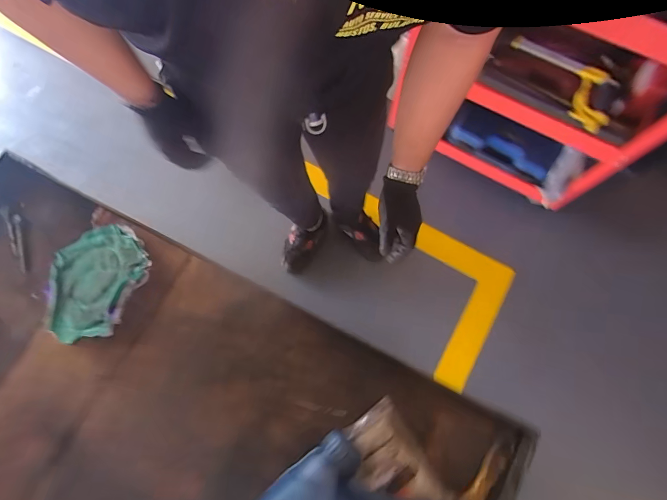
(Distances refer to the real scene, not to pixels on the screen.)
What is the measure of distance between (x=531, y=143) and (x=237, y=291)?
1.201 meters

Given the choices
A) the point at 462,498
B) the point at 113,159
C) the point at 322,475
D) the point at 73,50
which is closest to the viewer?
the point at 322,475

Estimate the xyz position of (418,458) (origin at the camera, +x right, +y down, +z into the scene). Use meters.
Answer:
(0.101, 0.249, 0.409)

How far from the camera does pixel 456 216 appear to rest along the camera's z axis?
164.4 cm

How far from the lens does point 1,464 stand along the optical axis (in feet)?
1.350

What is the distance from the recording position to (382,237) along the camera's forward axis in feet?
1.882

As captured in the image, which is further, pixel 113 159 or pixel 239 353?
pixel 113 159

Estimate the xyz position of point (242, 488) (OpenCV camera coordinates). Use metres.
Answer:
(-0.110, 0.288, 0.413)

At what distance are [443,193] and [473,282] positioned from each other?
0.573m

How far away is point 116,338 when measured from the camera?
45.2 centimetres

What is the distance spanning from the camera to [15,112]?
1458 millimetres

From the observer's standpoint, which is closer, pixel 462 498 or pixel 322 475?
pixel 322 475

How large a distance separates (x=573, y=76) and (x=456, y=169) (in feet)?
2.470

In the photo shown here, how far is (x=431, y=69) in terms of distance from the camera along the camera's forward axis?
0.493 meters

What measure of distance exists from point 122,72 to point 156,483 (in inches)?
21.64

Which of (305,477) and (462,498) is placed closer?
(305,477)

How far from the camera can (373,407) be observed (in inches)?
16.86

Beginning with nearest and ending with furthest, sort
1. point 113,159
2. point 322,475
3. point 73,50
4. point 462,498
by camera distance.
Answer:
point 322,475 → point 462,498 → point 73,50 → point 113,159

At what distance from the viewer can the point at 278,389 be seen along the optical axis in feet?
1.419

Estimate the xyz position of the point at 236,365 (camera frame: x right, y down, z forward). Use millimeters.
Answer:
(-125, 150, 445)

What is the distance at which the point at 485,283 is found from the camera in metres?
1.356

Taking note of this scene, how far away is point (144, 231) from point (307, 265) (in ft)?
2.757

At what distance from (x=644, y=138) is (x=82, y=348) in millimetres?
1296
